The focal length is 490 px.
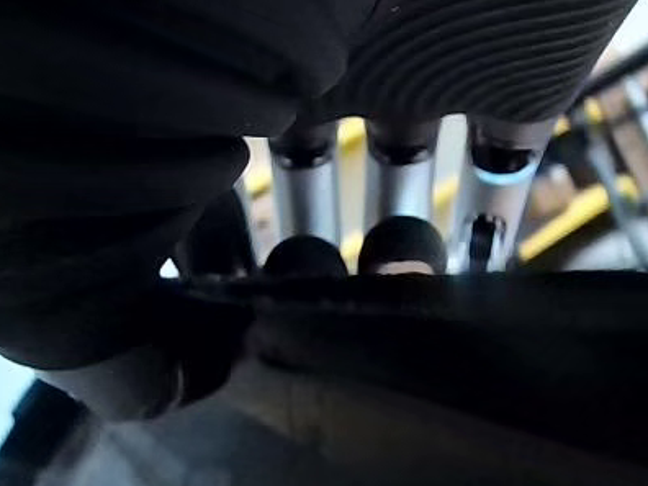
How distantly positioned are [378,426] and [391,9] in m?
0.054

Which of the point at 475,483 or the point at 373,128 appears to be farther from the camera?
the point at 373,128

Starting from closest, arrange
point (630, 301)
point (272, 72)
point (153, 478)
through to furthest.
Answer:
point (630, 301) → point (272, 72) → point (153, 478)

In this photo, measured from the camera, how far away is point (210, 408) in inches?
3.45

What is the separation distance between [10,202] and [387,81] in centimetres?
6.2

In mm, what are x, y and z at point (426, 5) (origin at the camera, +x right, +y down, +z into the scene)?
(14, -31, 71)

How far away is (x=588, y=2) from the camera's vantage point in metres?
0.070

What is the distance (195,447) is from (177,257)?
1.60 inches

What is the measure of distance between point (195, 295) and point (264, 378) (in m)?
0.017

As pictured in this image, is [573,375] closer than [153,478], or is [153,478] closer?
[573,375]

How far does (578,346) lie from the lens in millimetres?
43

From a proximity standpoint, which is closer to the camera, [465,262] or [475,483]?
[475,483]

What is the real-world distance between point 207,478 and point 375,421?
0.155 feet

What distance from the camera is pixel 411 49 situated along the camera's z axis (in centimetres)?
8.1

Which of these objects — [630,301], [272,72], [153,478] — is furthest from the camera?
[153,478]

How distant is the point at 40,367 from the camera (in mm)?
68

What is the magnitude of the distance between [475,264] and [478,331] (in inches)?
3.60

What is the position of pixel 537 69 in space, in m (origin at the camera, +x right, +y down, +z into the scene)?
(0.034, -0.028, 0.085)

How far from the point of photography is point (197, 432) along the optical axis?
0.310 feet

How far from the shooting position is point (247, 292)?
71 millimetres

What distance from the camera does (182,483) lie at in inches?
3.76

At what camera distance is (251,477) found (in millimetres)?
79

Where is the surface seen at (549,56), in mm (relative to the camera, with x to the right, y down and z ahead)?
(35, -28, 81)
